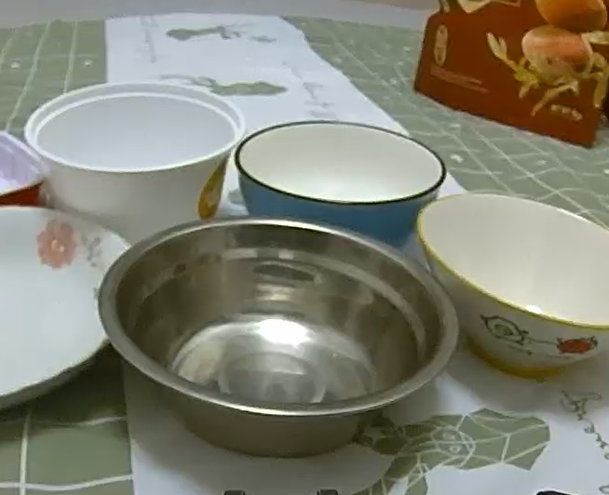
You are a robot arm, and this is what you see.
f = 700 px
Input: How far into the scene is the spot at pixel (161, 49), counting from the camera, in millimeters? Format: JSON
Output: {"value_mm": 930}
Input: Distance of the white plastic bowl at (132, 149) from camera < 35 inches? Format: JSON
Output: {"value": true}
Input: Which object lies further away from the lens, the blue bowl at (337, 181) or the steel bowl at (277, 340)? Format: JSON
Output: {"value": "blue bowl"}
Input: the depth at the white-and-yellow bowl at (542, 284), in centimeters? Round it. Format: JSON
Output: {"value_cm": 42}
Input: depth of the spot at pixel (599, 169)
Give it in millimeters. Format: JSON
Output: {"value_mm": 717}
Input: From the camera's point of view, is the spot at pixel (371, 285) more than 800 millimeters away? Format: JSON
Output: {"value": false}
